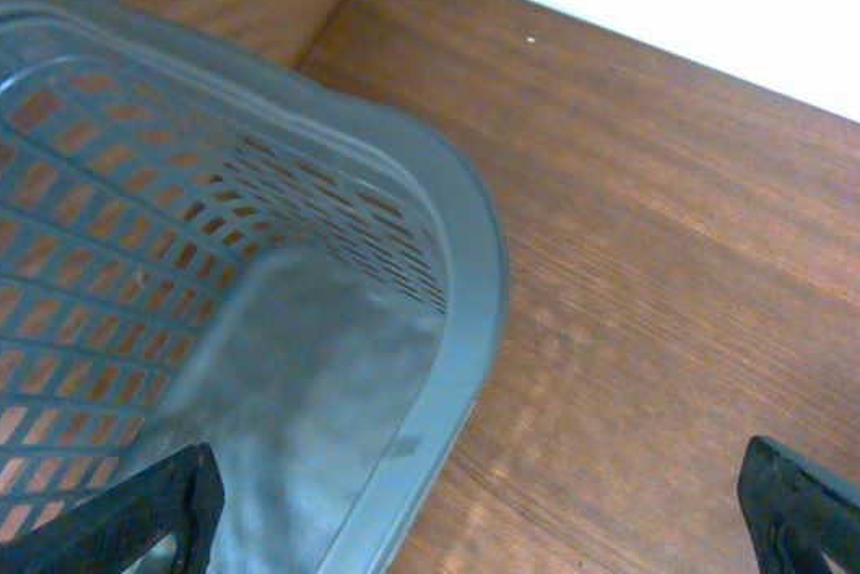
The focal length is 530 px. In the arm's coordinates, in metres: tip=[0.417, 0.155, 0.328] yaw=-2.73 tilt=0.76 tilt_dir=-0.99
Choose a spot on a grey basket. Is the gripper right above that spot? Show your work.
Grey basket: pixel (166, 160)
Where the gripper would land: (549, 446)
Error right in the image ≈ -0.228 m
Error up in the image ≈ 0.169 m
Image right, in the arm's axes = (cos(yaw), sin(yaw)) = (cos(-2.73), sin(-2.73)) = (-0.916, -0.400)
Image up, in the arm's axes = (-sin(yaw), cos(yaw)) = (0.400, -0.916)
Move = error right × image right + error up × image up = -0.228 × (-0.916, -0.400) + 0.169 × (0.400, -0.916) = (0.276, -0.064) m
Target = tip + move = (0.417, 0.155) + (0.276, -0.064) = (0.693, 0.091) m
Distance to move = √(0.276² + (-0.064)²) = 0.283 m
Lined up (within 0.02 m)? 0.283 ≥ 0.02, so no
